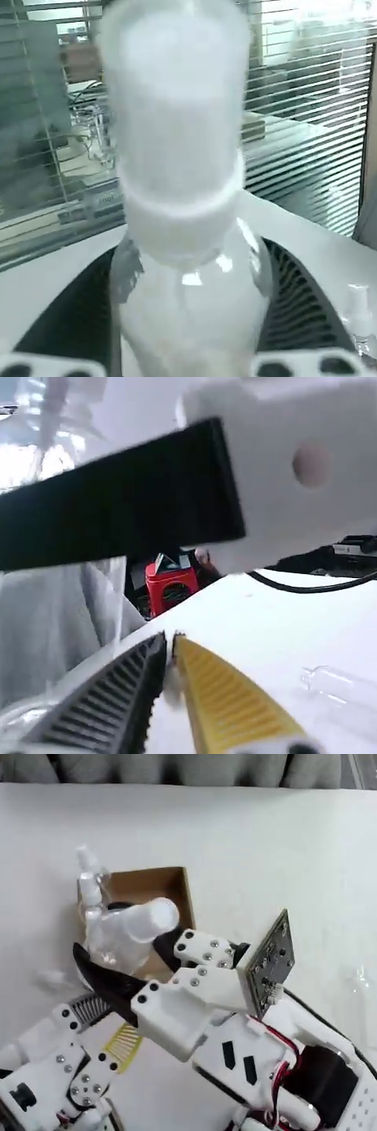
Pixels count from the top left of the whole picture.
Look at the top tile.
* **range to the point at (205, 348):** 3.8 inches.
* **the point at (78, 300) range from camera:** 3.8 inches.
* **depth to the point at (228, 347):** 3.8 inches.
